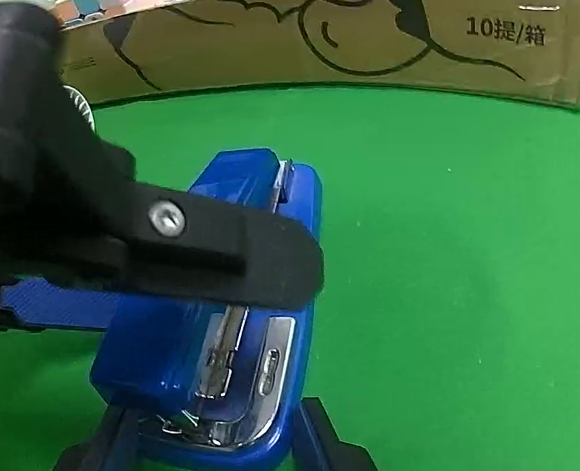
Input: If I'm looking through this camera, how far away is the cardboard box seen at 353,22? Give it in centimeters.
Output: 23.1 centimeters.
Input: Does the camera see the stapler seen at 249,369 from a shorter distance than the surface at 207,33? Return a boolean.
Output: True
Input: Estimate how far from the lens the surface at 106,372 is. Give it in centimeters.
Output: 9.7 centimeters.
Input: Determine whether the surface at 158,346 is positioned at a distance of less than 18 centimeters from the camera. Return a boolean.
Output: True
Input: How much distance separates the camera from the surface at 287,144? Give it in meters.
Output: 0.229 meters.
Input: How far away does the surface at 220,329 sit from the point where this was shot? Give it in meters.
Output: 0.124 meters.
